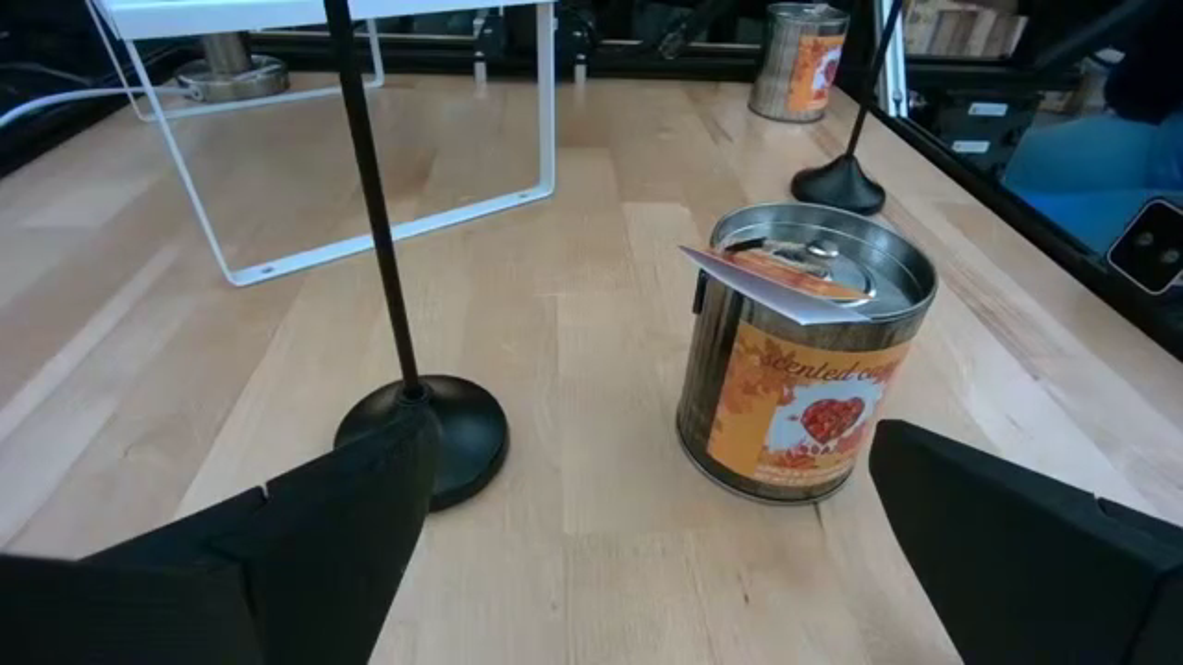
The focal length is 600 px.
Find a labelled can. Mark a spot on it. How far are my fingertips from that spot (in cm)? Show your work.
Where the fingertips would meet: at (652, 443), depth ≈ 11.0 cm
Labelled can: at (786, 379), depth ≈ 19.3 cm
Forward = object depth − fingertip depth = 19.3 − 11.0 = 8.3 cm
Right of the fingertips ≈ 5.1 cm
Down from the fingertips ≈ -0.6 cm
Total distance = √(forward² + right² + down²) = √(8.3² + 5.1² + (-0.6)²) = 9.8 cm
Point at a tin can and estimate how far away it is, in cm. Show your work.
Position in the image: (806, 26)
Edge pixels: (765, 54), (836, 69)
Span in pixels = √((836 − 765)² + (69 − 54)²) = 73 px
True span ≈ 6.7 cm
Depth = focal length × true span ÷ span in pixels = 600 × 6.7 ÷ 73 = 55.1 cm
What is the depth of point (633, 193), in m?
0.44
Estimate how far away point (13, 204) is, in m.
0.38
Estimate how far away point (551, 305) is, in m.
0.33
